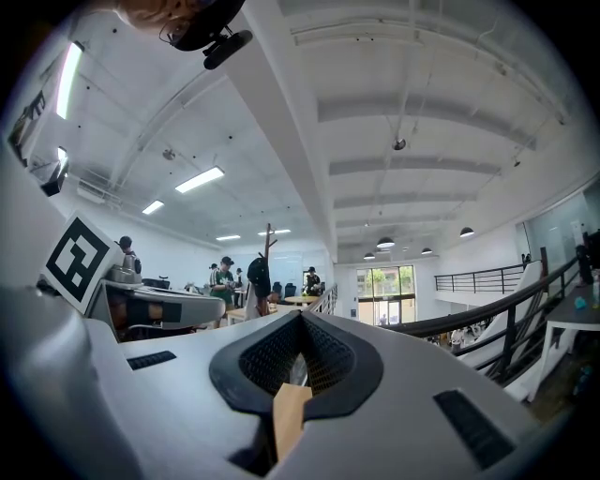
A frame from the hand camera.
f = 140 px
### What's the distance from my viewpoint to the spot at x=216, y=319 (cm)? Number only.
14.0

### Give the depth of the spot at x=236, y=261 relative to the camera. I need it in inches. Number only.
203.3

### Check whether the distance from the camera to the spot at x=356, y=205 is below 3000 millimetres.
no

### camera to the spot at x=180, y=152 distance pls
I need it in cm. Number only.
201.3

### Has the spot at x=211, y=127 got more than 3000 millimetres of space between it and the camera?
no

